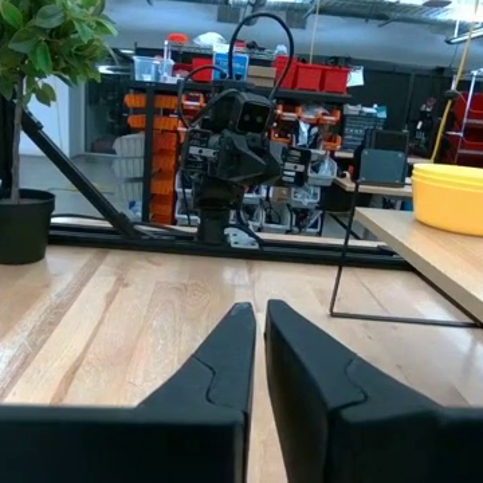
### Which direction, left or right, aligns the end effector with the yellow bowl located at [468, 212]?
The answer is right.

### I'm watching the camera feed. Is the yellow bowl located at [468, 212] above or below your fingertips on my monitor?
The yellow bowl located at [468, 212] appears above the fingertips in the 2D image.

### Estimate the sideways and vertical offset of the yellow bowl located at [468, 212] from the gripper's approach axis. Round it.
Move the gripper 24 centimeters right and 6 centimeters down.

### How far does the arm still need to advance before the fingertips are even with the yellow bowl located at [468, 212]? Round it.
Something like 31 centimeters.

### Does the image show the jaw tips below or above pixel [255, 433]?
The jaw tips appear above pixel [255, 433] in the image.

